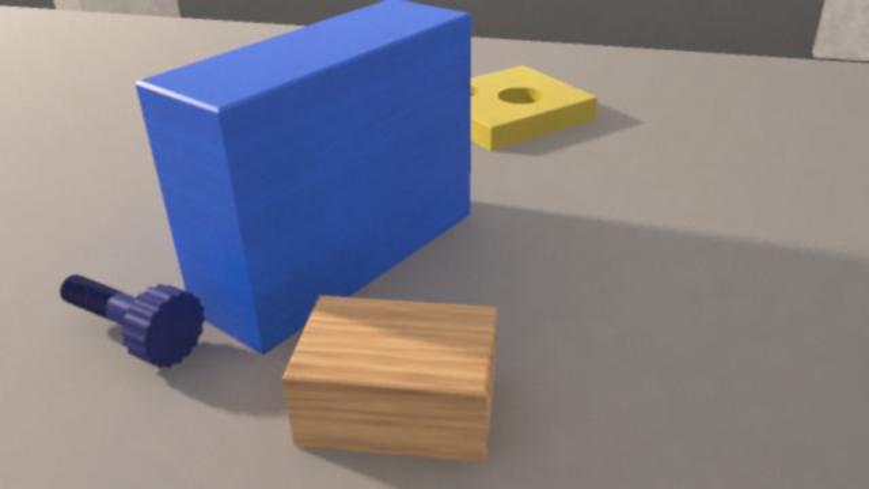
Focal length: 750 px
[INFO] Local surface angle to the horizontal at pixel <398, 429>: 90°
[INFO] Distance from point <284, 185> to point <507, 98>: 20.5 centimeters
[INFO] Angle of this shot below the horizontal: 32°
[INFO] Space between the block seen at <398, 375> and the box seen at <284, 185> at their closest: 1.7 centimeters
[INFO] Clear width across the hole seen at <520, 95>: 2.4 centimeters
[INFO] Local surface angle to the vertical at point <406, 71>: 0°
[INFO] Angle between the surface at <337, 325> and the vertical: 90°
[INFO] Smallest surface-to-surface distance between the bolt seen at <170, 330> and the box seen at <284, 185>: 0.4 centimeters
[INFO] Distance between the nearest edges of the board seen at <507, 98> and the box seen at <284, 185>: 5.5 centimeters
